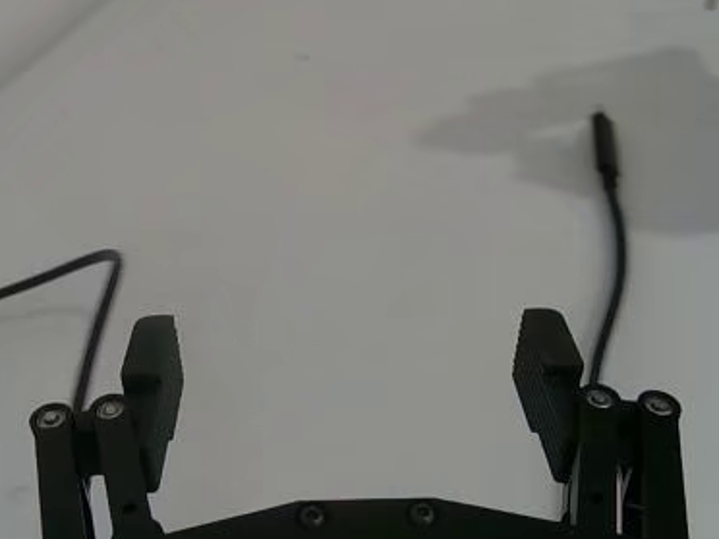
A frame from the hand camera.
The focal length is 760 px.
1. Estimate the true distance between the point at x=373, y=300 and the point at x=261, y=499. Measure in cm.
~10.4 centimeters
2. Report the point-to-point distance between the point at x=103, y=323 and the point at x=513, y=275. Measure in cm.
~20.2 centimeters
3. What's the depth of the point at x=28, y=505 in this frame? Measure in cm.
~32.1 centimeters
